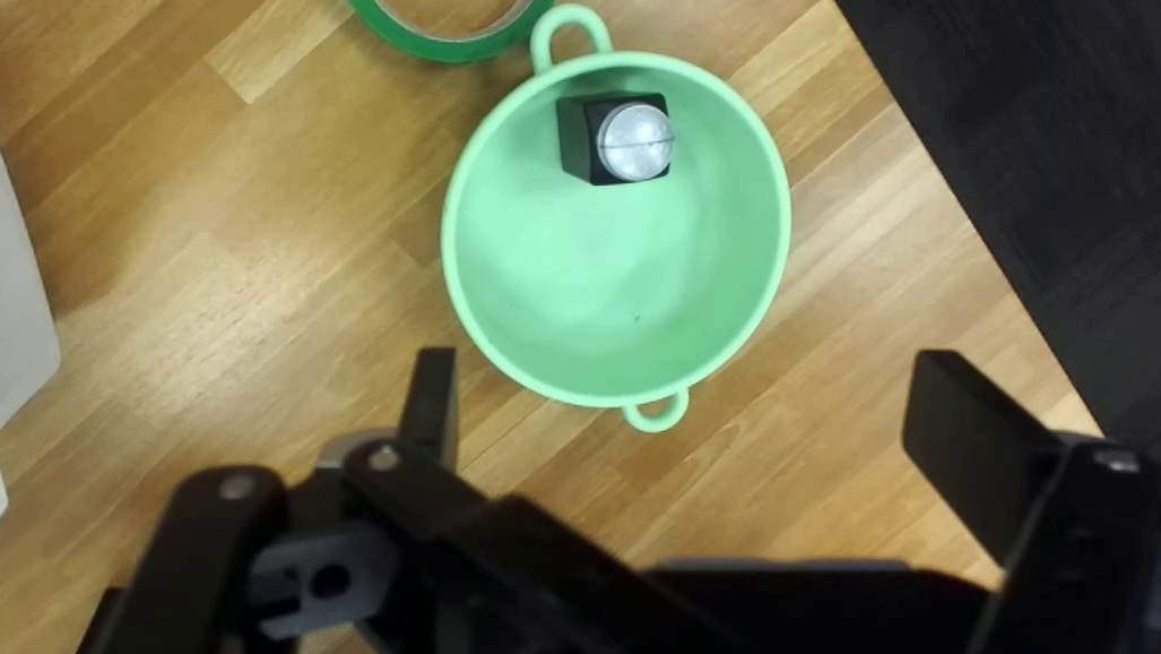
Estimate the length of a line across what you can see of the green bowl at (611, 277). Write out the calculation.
Real span ~ 15.3 cm
Opposite edges: (531, 389), (700, 69)
Span in pixels = sqrt((700 - 531)**2 + (389 - 69)**2) = 362 px
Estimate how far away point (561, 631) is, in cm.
7.8
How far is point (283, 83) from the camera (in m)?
0.366
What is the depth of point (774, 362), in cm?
44.4
